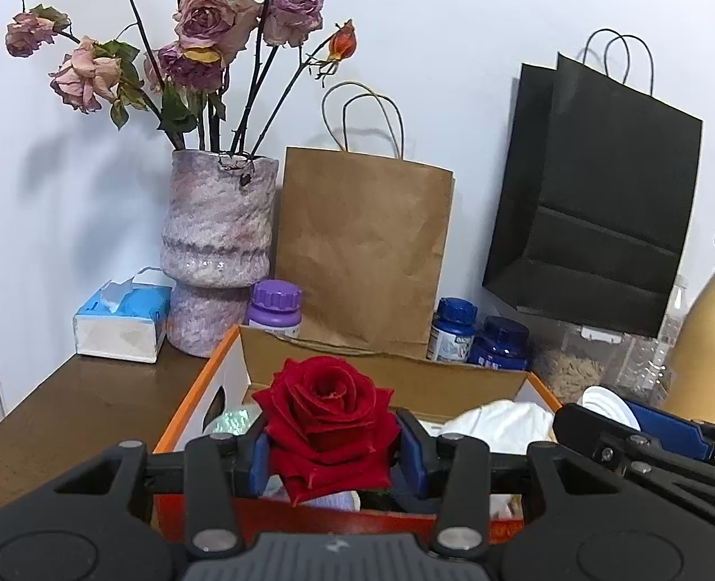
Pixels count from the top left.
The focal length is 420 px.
- distance from camera to the spot at [236, 258]?
(A) 44 centimeters
(B) 13 centimeters
(C) 24 centimeters
- A
- What is the distance between the camera and the spot at [491, 220]?
(A) 33 centimeters
(B) 56 centimeters
- B
- Tell me the distance between the camera and the spot at [138, 402].
(A) 7 centimeters
(B) 12 centimeters
(C) 21 centimeters
(D) 36 centimeters
- D
- is the spot at [668, 491] nearer to camera compared to the spot at [589, 293]
(A) No
(B) Yes
- B
- For this image, determine the depth of the spot at [304, 282].
(A) 78 centimeters
(B) 50 centimeters
- B
